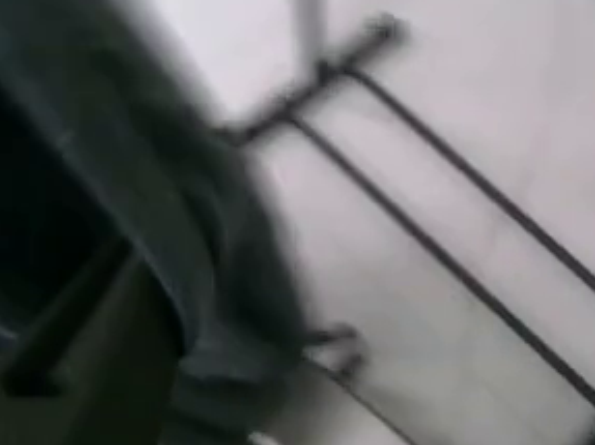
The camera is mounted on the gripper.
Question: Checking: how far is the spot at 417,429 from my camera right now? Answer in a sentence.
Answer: The distance from the camera to the spot at 417,429 is 95.9 centimeters.

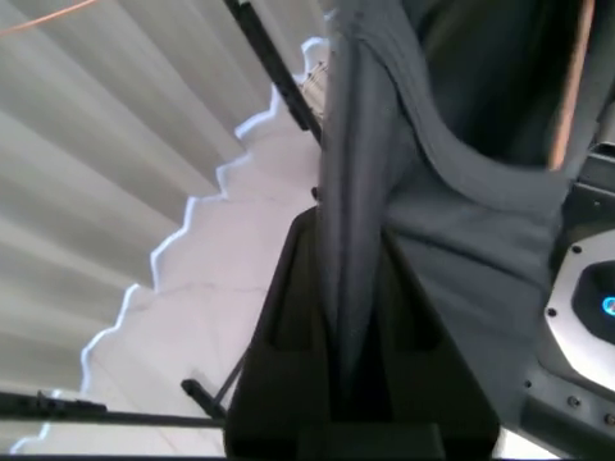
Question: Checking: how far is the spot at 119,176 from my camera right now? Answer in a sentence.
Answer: The distance from the camera to the spot at 119,176 is 126.4 centimeters.

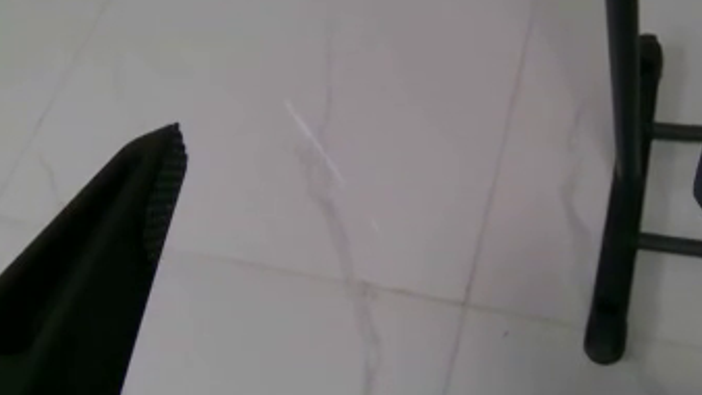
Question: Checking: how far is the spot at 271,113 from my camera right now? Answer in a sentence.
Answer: The distance from the camera to the spot at 271,113 is 100.6 centimeters.

